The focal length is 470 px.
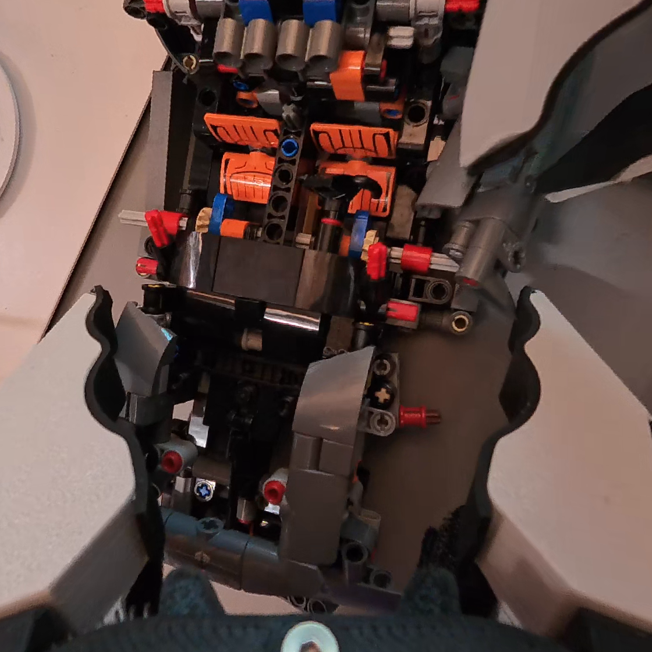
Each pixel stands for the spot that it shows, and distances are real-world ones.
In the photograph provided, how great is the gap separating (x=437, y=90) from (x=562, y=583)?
114mm

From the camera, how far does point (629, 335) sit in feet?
0.477

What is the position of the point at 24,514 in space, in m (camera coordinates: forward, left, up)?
(0.066, 0.043, -0.027)

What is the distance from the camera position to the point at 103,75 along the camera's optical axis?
0.600 ft

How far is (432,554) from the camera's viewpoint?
14.9 cm

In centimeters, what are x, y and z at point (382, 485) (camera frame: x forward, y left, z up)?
(16.1, -1.9, -5.5)

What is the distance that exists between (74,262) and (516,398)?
0.171 meters

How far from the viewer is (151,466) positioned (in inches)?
5.19

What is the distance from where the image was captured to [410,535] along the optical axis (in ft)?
0.521

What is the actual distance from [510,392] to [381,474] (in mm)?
72

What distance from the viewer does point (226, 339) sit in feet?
0.448

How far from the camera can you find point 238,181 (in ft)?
0.482

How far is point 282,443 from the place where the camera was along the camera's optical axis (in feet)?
0.461

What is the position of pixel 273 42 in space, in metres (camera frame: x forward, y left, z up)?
(0.112, 0.012, 0.067)

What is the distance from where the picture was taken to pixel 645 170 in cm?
8.9
